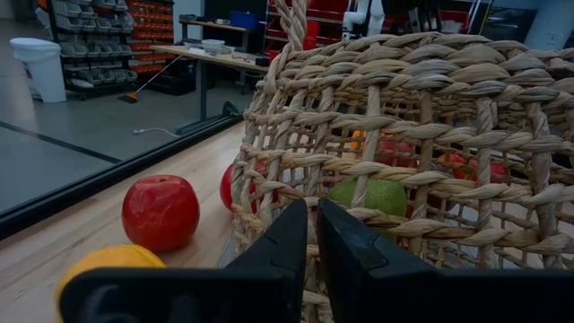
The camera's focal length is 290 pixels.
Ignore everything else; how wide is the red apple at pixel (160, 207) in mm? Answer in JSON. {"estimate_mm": 76}
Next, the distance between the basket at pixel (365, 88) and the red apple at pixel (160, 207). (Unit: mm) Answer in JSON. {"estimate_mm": 239}
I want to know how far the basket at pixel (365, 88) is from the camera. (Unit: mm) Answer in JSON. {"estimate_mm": 144}
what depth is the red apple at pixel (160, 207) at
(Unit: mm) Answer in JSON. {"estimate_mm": 293}
